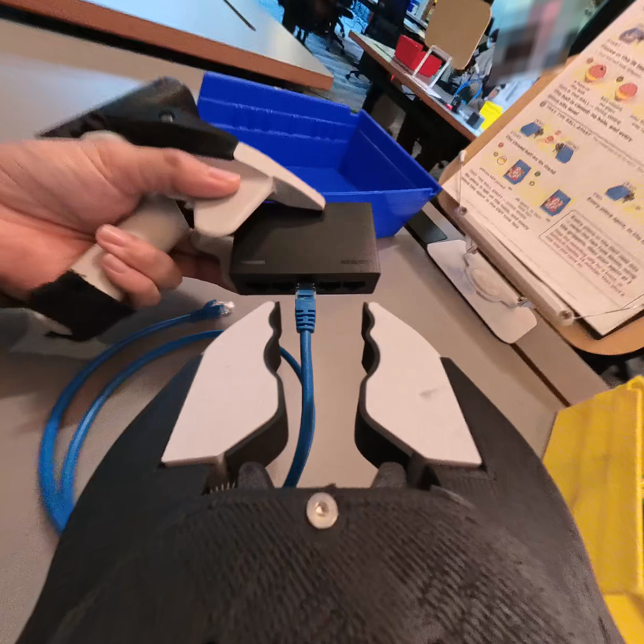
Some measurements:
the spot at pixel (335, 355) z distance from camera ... 29.5 cm
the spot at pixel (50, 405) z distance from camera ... 17.9 cm
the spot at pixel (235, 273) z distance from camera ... 14.8 cm
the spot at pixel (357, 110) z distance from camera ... 313.4 cm
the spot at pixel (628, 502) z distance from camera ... 21.0 cm
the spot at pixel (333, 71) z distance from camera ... 357.6 cm
